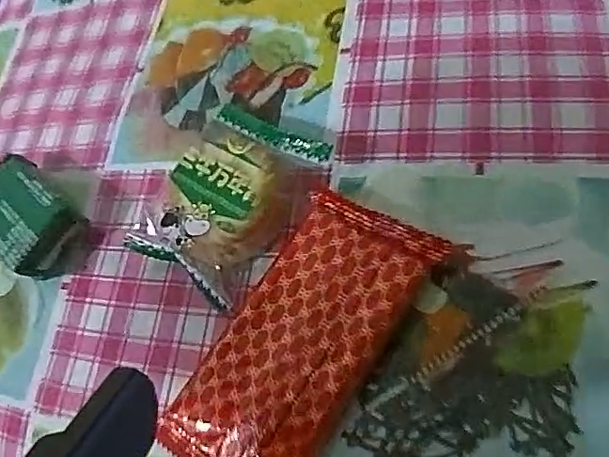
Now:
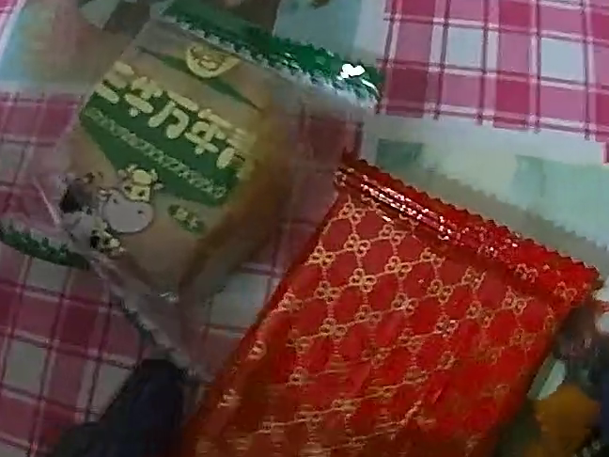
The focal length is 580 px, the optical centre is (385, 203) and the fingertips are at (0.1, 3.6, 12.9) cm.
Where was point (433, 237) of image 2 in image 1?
[360, 227]
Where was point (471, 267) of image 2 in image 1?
[383, 239]
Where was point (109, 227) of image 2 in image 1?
[186, 233]
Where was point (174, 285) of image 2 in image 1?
[223, 262]
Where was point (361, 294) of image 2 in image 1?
[322, 258]
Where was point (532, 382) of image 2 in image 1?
[420, 299]
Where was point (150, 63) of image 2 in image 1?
[209, 147]
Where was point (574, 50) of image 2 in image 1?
[458, 108]
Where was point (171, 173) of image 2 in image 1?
[219, 204]
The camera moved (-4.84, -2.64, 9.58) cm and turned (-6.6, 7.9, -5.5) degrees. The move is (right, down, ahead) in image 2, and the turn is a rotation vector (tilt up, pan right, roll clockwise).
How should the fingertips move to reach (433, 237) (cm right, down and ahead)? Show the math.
Match in image 1: (360, 227)
Lens distortion: small
Without the rotation = (360, 227) rotated by (6.6, -7.9, 5.5) degrees = (280, 153)
Parallax in x = 280 - 433 = -153 px
Pixels from centre = 280 - 385 = -105 px
Depth = (focal length * move right - pixels from centre * move ahead) / parallax = (580 * (-4.84) - (-105) * 9.58) / (-153) = (-2807.2 - (-1005.9)) / (-153) = -1801.3 / (-153) = 11.8 cm
Right of the camera = (x - centre x) * depth / focal length = (433 - 385) * 11.8 / 580 = 1.0 cm
Down from the camera = (y - centre y) * depth / focal length = (237 - 203) * 11.8 / 580 = 0.7 cm
Offset = (right, down, depth) - fingertips = (1.0, 0.7, 11.8) - (0.1, 3.6, 12.9) = (0.9, -2.9, -1.1) cm
Between the fingers? no
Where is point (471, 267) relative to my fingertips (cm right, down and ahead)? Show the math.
Match in image 1: (383, 239)
Lens distortion: small
Without the rotation = (383, 239) rotated by (6.6, -7.9, 5.5) degrees = (302, 168)
Parallax in x = 302 - 471 = -169 px
Pixels from centre = 302 - 385 = -83 px
Depth = (focal length * move right - pixels from centre * move ahead) / parallax = (580 * (-4.84) - (-83) * 9.58) / (-169) = (-2807.2 - (-795.14)) / (-169) = -2012.06 / (-169) = 11.9 cm
Right of the camera = (x - centre x) * depth / focal length = (471 - 385) * 11.9 / 580 = 1.8 cm
Down from the camera = (y - centre y) * depth / focal length = (267 - 203) * 11.9 / 580 = 1.3 cm
Offset = (right, down, depth) - fingertips = (1.8, 1.3, 11.9) - (0.1, 3.6, 12.9) = (1.7, -2.3, -1.0) cm
Between the fingers? no
